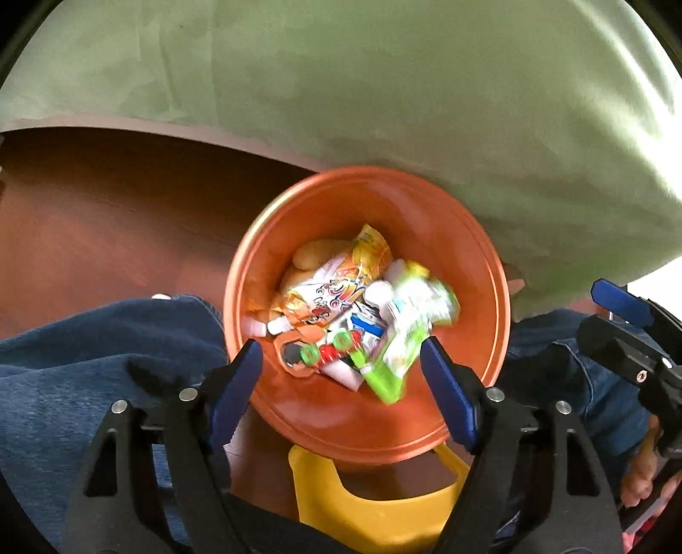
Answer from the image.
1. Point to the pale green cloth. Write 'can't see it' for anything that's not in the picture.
(384,85)
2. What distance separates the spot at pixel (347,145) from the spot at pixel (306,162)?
4.1 centimeters
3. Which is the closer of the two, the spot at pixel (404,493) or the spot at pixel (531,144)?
The closer one is the spot at pixel (531,144).
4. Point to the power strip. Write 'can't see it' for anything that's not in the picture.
can't see it
